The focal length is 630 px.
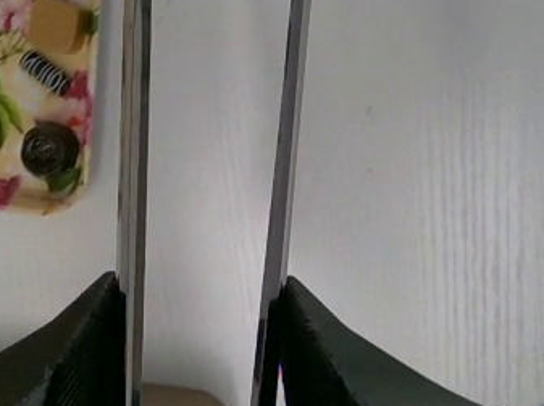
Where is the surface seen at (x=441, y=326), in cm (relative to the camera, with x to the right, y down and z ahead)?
(8.4, 6.1, 32.3)

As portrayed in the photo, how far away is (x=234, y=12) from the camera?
11.93 inches

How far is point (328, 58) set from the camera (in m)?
0.304

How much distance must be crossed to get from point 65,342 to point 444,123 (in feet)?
0.807

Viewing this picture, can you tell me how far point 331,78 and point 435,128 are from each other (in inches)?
2.12

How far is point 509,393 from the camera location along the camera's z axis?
32.6cm

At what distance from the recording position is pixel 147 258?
32.8 cm

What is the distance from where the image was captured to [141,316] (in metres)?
0.333

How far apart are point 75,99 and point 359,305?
0.583 ft

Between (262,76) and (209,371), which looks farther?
(209,371)

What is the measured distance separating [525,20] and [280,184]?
133 millimetres

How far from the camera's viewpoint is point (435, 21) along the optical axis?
0.978ft

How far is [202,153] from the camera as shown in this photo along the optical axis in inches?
12.45

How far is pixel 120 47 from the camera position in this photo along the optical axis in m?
0.310

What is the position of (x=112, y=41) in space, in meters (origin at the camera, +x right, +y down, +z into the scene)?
(-0.080, -0.081, 0.309)

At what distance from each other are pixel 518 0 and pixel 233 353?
218 mm

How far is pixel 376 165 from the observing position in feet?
1.021

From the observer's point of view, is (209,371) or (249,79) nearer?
(249,79)

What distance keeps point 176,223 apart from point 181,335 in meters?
0.062

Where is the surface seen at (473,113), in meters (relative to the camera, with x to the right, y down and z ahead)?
(0.093, -0.042, 0.304)
